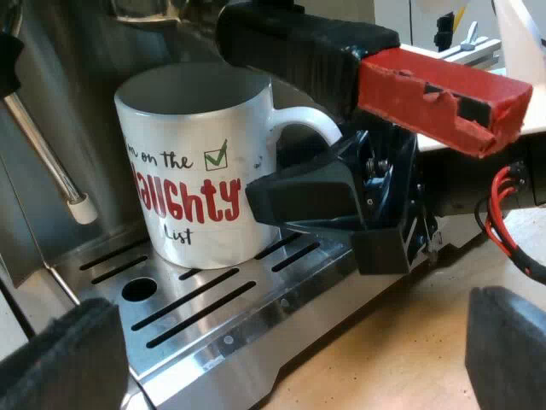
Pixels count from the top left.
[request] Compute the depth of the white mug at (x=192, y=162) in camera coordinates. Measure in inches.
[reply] 10.0 inches
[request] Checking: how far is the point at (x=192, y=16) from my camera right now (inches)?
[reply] 8.6 inches
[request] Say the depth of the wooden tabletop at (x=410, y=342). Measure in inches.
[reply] 12.4 inches
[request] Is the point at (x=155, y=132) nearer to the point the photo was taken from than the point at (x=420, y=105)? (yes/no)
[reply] no
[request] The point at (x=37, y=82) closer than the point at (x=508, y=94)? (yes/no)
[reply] no
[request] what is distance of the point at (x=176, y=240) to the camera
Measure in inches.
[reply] 11.3 inches
